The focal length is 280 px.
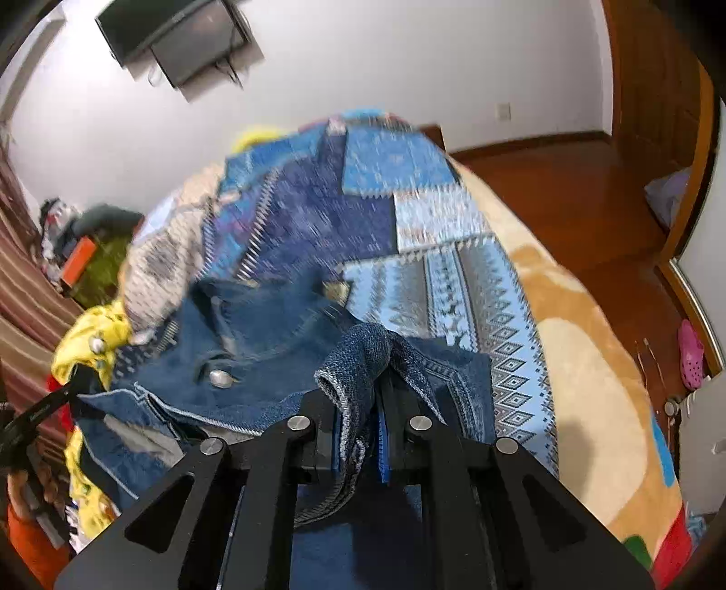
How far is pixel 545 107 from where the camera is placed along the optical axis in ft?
3.268

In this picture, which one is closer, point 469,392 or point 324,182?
point 469,392

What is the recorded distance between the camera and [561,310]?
190 mm

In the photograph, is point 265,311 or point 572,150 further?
point 572,150

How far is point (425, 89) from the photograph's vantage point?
1.002m

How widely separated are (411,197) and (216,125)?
1183 mm

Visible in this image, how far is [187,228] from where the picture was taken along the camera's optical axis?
498mm

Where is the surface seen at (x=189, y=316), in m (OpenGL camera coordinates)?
(-0.177, -0.017, -0.264)

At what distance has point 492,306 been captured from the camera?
0.218m

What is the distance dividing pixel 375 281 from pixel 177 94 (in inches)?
54.21

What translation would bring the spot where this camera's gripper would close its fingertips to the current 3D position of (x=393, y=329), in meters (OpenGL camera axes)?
(0.032, 0.012, -0.105)

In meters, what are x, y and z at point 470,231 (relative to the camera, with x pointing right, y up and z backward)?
(0.136, 0.080, -0.299)

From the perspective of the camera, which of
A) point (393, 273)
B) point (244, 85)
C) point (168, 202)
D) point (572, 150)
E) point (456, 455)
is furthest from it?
point (572, 150)

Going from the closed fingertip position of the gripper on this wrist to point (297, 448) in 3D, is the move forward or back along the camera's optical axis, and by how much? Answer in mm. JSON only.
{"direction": "back", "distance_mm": 58}

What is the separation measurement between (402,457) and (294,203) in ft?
1.348

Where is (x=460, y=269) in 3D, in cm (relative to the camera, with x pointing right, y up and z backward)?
(10.4, 3.0, -26.0)

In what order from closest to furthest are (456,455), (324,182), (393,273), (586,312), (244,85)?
(456,455) < (586,312) < (393,273) < (324,182) < (244,85)

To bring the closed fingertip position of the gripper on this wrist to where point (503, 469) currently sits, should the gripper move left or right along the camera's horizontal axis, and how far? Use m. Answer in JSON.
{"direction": "right", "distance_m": 0.038}

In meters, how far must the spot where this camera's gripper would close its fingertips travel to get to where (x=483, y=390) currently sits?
0.088

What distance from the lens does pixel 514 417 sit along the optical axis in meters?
0.159

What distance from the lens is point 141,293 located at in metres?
0.480

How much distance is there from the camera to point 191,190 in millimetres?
548

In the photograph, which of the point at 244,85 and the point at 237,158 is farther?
the point at 244,85

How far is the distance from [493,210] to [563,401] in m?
0.283

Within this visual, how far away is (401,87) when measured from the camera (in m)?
0.993

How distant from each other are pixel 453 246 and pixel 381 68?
3.767ft

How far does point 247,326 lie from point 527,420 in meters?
0.248
